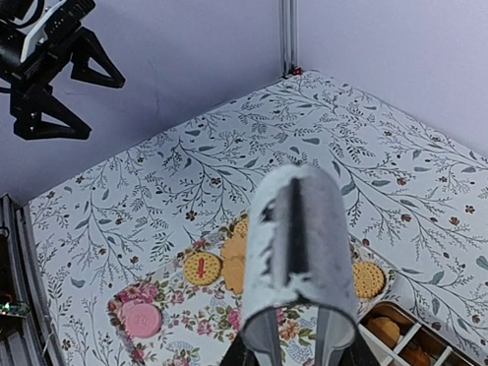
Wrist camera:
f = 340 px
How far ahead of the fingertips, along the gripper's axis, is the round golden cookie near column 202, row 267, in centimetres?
23.7 centimetres
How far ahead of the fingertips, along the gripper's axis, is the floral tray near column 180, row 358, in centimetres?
12.7 centimetres
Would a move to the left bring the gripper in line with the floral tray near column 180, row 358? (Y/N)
Y
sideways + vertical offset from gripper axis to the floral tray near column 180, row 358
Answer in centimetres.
12.2 centimetres to the left, then 22.7 centimetres down
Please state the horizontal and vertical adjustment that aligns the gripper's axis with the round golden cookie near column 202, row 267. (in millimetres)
113 millimetres to the left, then 188 millimetres down
